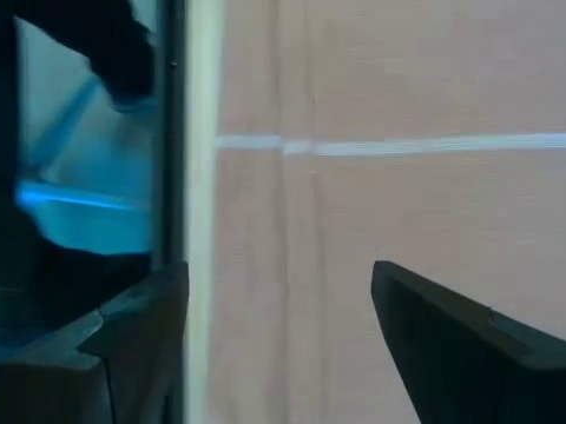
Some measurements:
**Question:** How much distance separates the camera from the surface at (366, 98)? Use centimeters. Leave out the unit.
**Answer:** 19.2

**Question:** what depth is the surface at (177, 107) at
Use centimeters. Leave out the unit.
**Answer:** 20.5

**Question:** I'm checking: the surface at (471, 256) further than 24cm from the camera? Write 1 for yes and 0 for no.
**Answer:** 0

